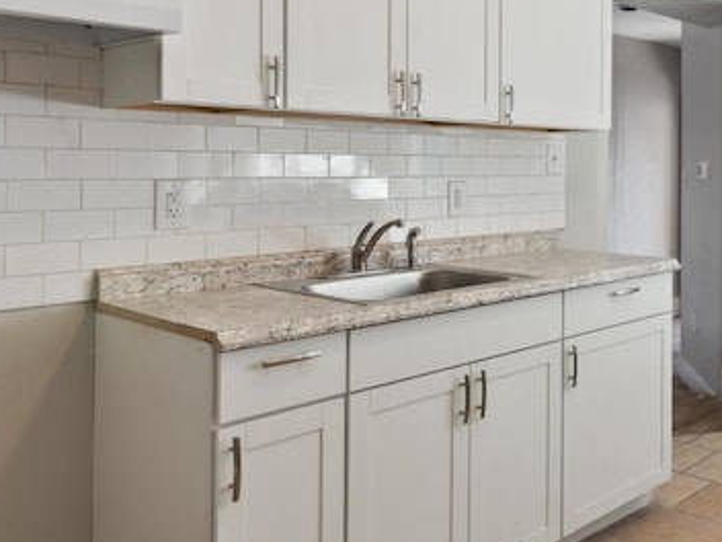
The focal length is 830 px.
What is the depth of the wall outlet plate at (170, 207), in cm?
236.3
